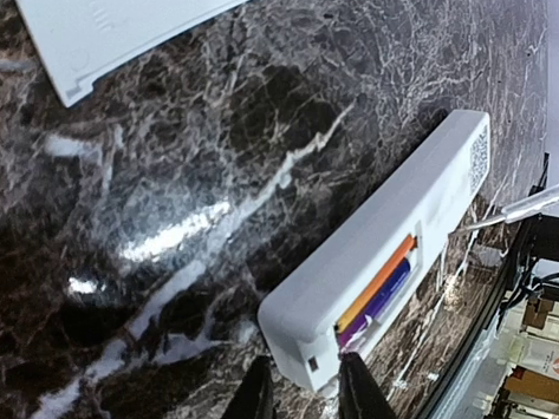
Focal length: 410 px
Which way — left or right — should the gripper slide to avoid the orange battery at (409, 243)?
left
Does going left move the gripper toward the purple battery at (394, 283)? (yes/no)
No
